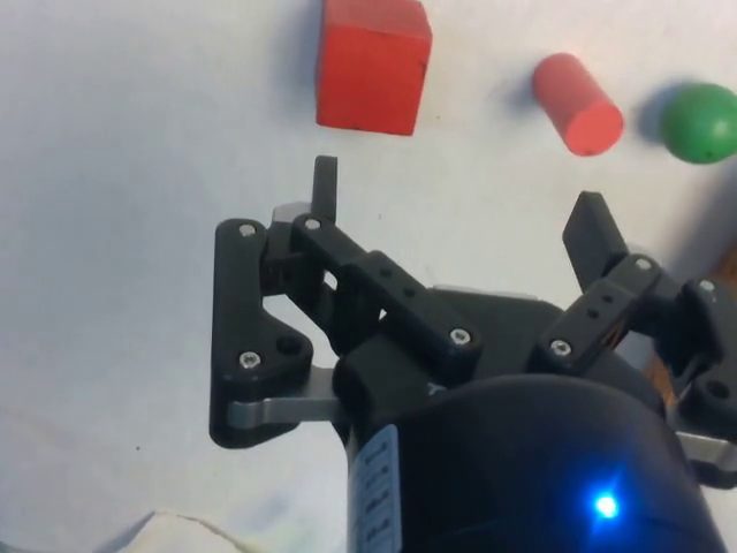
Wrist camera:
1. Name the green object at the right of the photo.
A ball
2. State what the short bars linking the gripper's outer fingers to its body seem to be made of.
They seem to be made of silvery metal.
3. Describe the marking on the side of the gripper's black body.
A pale label with dark markings
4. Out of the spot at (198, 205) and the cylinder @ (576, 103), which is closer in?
The cylinder @ (576, 103)
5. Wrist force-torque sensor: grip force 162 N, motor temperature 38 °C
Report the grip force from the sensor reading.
162 N
